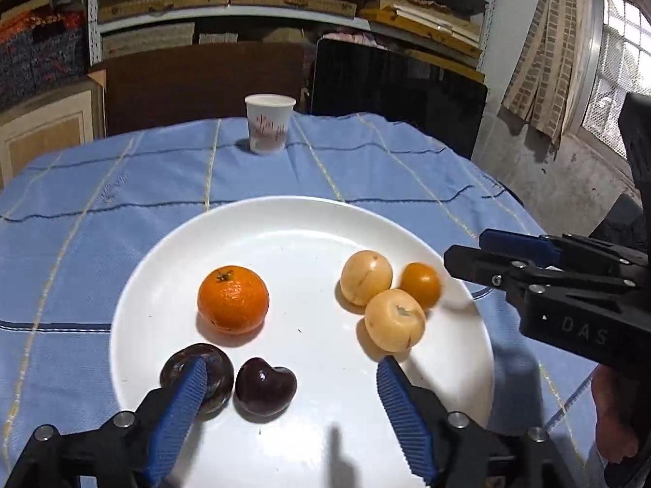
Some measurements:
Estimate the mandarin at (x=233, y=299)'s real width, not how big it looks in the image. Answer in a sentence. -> That'd be about 1.8 inches.
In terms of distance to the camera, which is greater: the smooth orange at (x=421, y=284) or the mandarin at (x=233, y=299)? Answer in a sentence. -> The smooth orange is the more distant one.
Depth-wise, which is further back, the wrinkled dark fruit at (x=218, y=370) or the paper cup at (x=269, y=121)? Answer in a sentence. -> The paper cup is further.
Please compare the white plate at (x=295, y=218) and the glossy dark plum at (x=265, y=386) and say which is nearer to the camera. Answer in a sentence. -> The glossy dark plum is nearer.
